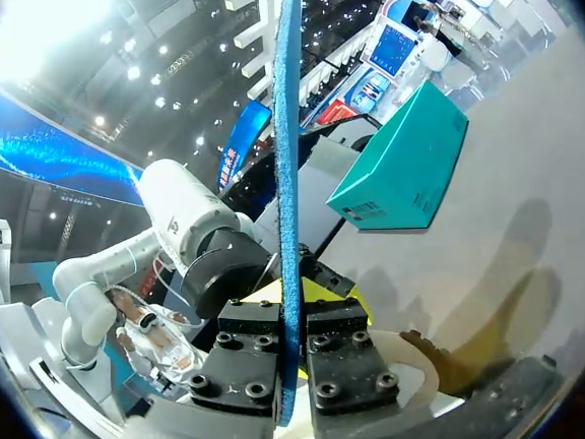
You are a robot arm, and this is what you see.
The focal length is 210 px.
Which is further into the scene, the point at column 288, row 284 or the point at column 351, row 198? the point at column 351, row 198
Can you tell if the point at column 228, row 139 is more than 8m away from the camera? (yes/no) no
Depth check: is the point at column 340, row 284 in front of the point at column 231, row 146 from the camera's point of view? (yes/no) yes
Depth to the point at column 290, row 358, please. around 0.079m
What is the distance between the camera and the point at column 117, row 216? around 4.829m
How far apart are the point at column 288, row 284 and the point at column 228, row 139 in real space, point to point? around 7.176m
Give me the direct distance from the point at column 117, row 216 to the point at column 340, row 284. around 6.983m
